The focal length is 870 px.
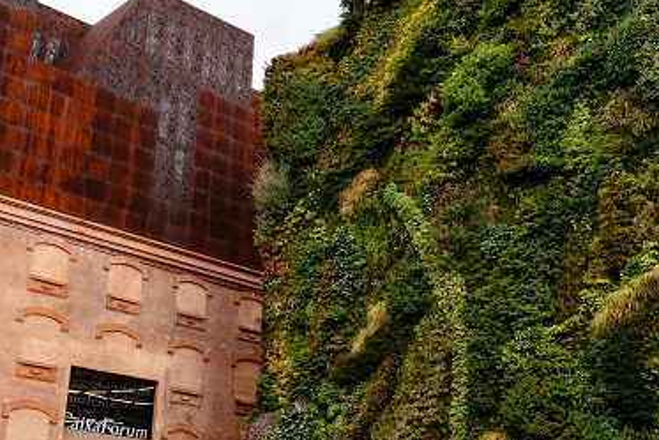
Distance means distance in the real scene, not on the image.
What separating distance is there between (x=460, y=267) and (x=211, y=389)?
13483 millimetres

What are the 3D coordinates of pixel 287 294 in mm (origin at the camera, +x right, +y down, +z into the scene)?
(-1278, 2202, 25980)

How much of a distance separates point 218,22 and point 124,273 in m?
11.5

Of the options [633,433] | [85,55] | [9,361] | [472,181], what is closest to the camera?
[633,433]

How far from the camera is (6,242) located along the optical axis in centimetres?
2706

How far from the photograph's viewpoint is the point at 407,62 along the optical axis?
24.5 meters

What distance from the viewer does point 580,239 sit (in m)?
18.9

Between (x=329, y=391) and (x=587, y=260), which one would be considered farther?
(x=329, y=391)

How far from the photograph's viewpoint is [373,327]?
22.5m

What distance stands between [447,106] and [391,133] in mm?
2104

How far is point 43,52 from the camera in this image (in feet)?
107

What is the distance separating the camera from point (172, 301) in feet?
101

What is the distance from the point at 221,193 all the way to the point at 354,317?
11449 mm

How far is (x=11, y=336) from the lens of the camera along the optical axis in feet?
87.0

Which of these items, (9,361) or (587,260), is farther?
(9,361)

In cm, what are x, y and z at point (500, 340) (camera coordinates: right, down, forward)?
(378, 264, 1938)

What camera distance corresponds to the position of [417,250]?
72.6ft

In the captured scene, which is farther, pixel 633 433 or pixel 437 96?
pixel 437 96

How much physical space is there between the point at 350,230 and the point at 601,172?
25.2 feet

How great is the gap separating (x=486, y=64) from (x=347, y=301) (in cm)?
735

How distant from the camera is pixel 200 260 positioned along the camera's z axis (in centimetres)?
3180

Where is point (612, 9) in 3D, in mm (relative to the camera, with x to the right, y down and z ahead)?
(6686, -4989, 20545)

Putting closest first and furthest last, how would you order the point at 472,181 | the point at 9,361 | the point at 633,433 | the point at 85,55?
the point at 633,433 → the point at 472,181 → the point at 9,361 → the point at 85,55
